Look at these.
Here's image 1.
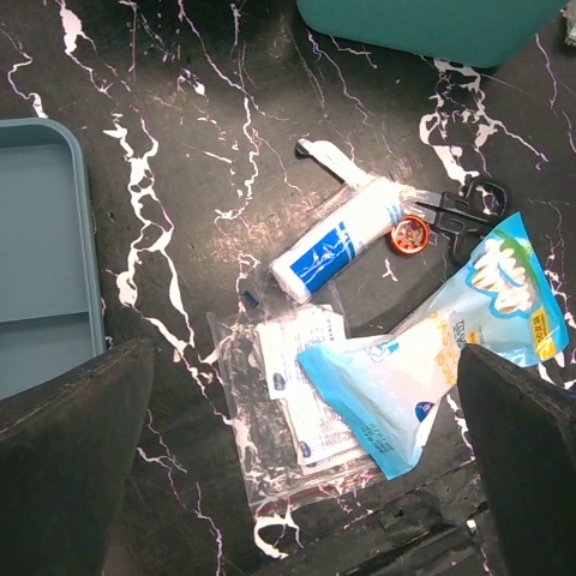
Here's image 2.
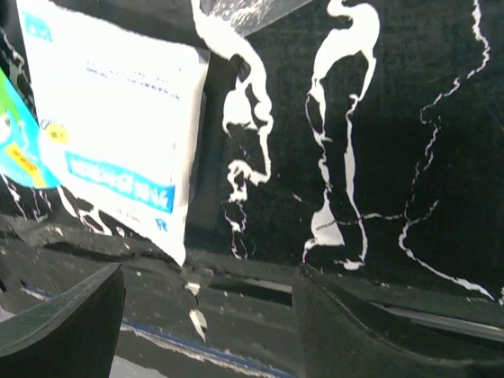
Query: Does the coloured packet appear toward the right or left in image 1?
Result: right
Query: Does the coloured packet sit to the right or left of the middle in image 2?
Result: left
